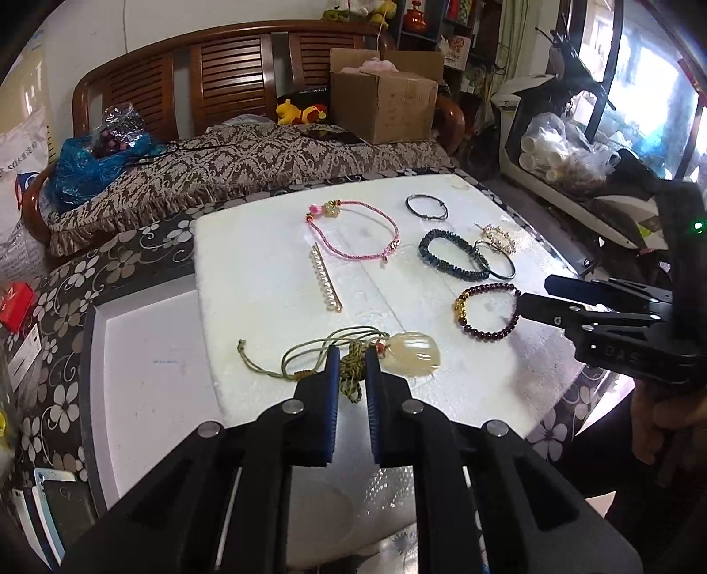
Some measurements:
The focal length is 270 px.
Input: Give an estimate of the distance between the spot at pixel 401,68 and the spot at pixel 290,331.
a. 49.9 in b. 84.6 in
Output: a
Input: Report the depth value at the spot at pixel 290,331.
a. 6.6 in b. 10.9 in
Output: a
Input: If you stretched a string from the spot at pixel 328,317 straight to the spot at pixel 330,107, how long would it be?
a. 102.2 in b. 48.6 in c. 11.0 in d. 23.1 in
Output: b
